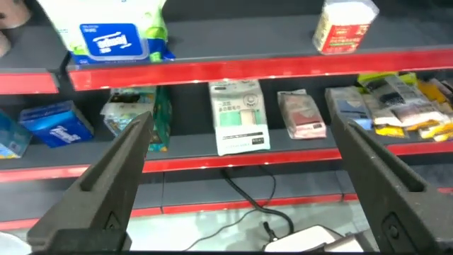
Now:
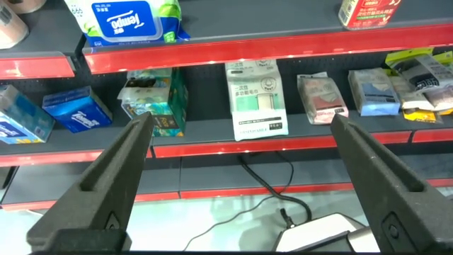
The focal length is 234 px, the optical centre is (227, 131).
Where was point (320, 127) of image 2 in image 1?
[300, 142]
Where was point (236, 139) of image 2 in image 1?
[219, 153]
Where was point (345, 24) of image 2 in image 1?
[320, 49]
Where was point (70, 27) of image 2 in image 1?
[54, 45]
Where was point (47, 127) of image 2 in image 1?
[23, 142]
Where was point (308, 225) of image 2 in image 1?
[291, 237]
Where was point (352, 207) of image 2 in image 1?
[331, 218]
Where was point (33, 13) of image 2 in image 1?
[16, 28]
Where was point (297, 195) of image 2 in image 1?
[279, 208]
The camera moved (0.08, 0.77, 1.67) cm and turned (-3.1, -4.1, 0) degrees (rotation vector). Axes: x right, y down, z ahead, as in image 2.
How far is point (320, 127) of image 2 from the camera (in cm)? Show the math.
In image 1: (300, 142)
Lens distortion: small
Without the rotation = (300, 142) rotated by (3.1, 4.1, 0) degrees = (319, 129)
Disparity in y = 129 - 127 = 2 px, too small to triangulate
Depth by eye ≈ 76.7 cm
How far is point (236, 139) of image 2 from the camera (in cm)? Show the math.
In image 1: (219, 153)
Lens distortion: small
Without the rotation = (219, 153) rotated by (3.1, 4.1, 0) degrees = (236, 140)
Disparity in y = 140 - 139 = 1 px, too small to triangulate
Depth by eye ≈ 73.1 cm
